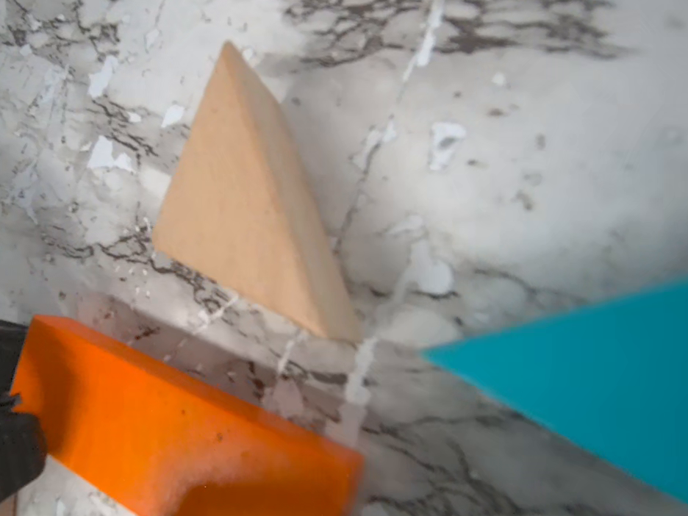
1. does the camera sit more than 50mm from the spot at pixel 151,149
Yep
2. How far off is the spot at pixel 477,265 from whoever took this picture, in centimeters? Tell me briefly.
Along the camera's viewing axis, the spot at pixel 477,265 is 10.4cm out.
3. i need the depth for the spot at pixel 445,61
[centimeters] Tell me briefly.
The spot at pixel 445,61 is at a depth of 11.2cm.
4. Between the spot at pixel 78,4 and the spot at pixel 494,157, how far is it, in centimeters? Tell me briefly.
As the crow flies, the spot at pixel 494,157 to the spot at pixel 78,4 is 12.7cm.
